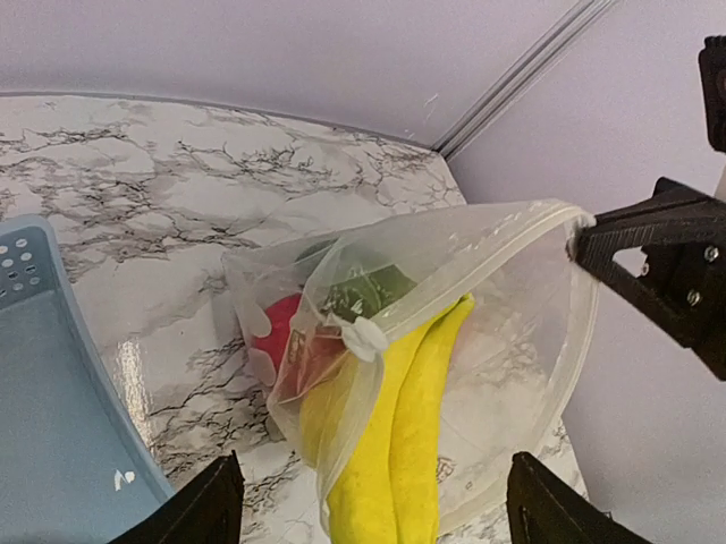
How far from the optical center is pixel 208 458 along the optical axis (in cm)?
24.8

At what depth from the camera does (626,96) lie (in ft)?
1.437

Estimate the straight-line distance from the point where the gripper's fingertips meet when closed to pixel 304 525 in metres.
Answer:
0.225

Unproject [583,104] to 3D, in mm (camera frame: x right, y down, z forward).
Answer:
(335, -274, 494)

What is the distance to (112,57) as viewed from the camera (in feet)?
1.055

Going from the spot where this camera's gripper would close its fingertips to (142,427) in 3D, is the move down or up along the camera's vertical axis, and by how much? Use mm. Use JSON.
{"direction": "down", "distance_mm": 55}

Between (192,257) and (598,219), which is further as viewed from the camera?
(192,257)

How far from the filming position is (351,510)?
15.8 centimetres

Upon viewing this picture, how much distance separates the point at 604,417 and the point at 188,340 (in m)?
0.574

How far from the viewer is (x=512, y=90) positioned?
0.576m

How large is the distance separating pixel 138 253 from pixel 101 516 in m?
0.215

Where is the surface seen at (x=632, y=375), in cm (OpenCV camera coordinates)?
(38.5, 14.1, 46.0)

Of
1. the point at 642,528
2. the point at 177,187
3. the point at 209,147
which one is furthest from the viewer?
the point at 642,528

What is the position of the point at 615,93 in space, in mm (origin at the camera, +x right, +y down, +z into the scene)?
(371, -282, 451)

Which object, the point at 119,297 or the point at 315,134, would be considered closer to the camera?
the point at 119,297

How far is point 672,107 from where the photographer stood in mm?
387

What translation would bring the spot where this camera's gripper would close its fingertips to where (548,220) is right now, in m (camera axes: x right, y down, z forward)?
(0.062, -0.074, 0.032)

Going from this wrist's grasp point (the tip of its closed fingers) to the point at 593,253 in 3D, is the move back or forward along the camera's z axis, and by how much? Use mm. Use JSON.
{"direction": "forward", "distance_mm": 38}

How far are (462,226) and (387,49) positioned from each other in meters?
0.447

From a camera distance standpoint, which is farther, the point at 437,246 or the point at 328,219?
the point at 328,219

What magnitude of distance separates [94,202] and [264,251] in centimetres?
17.5

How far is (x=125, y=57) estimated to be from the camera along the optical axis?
330 millimetres

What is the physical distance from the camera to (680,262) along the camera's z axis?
13.4 cm

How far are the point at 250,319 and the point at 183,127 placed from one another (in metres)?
0.254

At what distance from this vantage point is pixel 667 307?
0.130 meters

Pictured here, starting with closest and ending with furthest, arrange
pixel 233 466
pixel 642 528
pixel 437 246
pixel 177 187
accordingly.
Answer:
pixel 233 466 < pixel 437 246 < pixel 177 187 < pixel 642 528

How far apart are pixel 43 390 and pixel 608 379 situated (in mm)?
665
